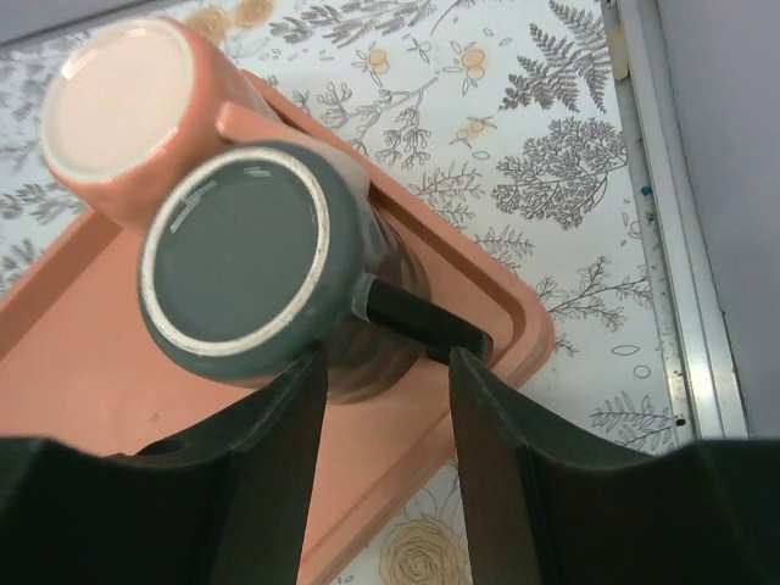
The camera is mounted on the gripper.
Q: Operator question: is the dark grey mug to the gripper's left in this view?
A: yes
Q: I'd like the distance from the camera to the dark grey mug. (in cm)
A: 14.8
